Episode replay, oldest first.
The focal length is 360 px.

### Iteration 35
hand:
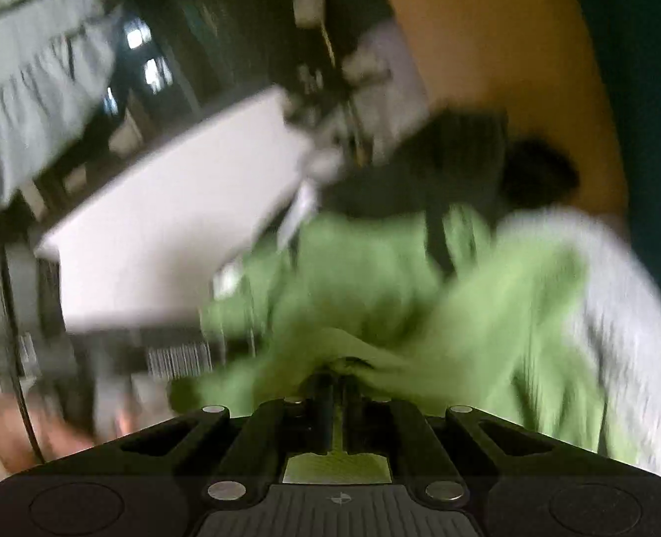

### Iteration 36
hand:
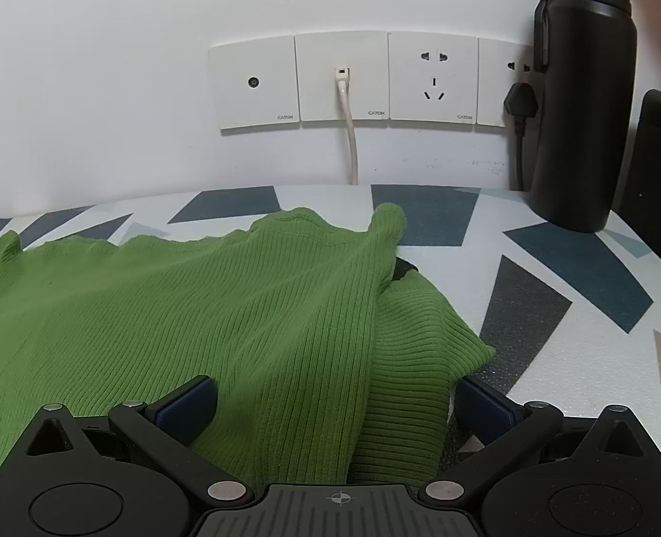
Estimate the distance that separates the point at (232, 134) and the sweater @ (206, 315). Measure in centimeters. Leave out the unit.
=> 25.6
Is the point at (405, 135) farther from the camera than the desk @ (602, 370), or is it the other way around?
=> point at (405, 135)
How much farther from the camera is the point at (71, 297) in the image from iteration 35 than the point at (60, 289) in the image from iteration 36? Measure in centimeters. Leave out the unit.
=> 84.2
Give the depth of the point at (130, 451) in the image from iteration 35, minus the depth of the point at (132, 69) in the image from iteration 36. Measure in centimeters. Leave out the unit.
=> -25.6
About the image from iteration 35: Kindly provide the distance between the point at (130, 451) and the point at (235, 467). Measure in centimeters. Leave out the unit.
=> 2.4
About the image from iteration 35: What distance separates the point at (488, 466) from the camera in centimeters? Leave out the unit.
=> 5.9
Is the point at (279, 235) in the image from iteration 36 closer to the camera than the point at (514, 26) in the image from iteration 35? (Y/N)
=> Y
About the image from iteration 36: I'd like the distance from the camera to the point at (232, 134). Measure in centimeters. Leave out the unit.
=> 35.4
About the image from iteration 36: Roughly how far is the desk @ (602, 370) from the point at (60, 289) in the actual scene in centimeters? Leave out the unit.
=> 32.2
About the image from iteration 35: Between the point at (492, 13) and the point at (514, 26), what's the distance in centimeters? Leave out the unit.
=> 2.8
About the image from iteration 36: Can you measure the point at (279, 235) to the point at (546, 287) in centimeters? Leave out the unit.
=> 16.9
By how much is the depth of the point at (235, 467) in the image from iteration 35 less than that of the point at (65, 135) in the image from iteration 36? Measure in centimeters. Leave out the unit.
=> 29.9
